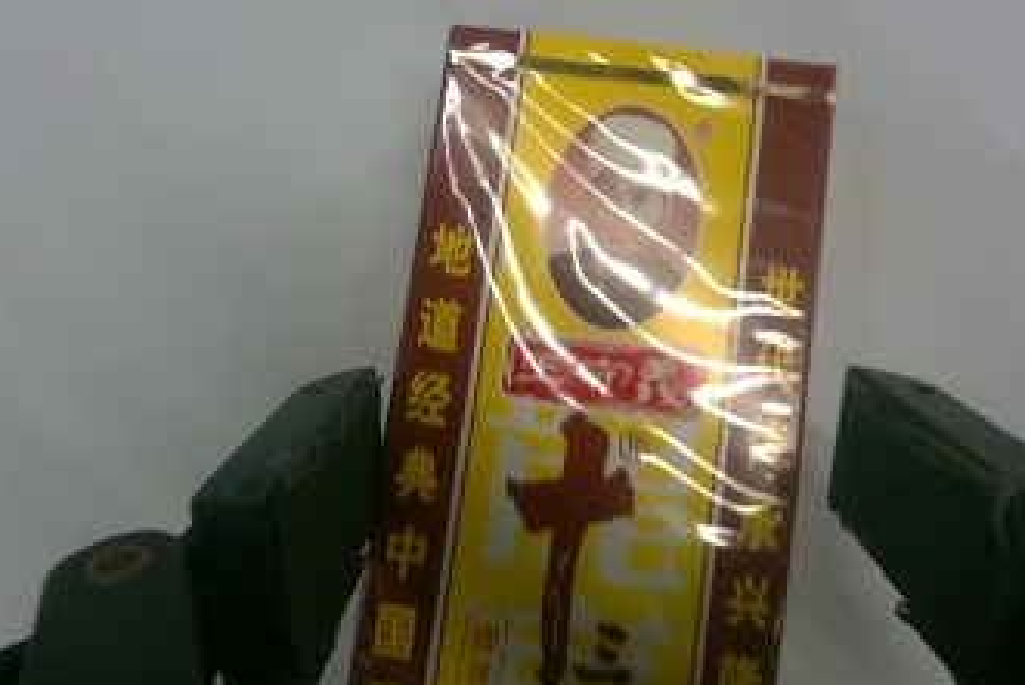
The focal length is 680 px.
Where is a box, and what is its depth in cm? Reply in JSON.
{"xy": [571, 612], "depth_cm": 8.3}
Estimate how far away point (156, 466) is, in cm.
12.2
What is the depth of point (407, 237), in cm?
12.3
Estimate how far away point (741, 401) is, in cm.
9.9
